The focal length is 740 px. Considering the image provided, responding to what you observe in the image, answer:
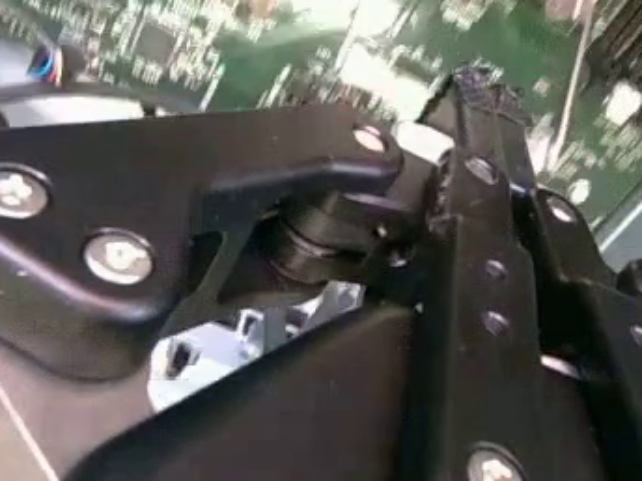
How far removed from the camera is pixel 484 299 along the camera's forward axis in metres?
0.085

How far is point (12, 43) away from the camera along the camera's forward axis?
0.248 metres

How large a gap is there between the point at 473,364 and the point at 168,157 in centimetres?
4.3

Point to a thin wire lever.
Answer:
(581, 51)

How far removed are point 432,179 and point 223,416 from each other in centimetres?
6.8

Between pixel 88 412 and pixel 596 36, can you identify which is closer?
pixel 88 412

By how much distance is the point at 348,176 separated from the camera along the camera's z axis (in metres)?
0.109

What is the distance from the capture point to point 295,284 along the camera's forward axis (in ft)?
0.363

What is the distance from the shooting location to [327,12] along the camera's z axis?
0.219 m

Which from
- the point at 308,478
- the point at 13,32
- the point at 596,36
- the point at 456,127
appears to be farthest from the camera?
the point at 13,32

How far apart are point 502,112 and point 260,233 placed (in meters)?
0.065

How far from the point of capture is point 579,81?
22.2 cm

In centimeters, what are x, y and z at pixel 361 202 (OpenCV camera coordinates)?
(0.6, -0.6, 11.1)

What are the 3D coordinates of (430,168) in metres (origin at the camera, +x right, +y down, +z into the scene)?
(0.019, -0.013, 0.128)

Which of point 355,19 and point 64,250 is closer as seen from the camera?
point 64,250

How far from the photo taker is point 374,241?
0.373 ft

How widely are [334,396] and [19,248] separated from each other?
0.103 feet

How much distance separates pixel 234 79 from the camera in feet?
0.777
